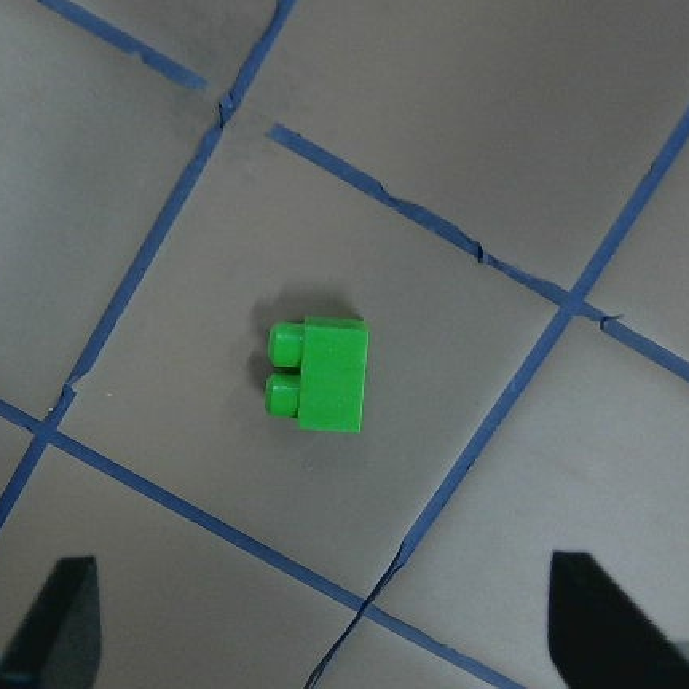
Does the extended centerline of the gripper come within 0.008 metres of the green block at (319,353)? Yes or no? No.
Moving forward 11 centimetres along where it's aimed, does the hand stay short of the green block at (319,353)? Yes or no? Yes.
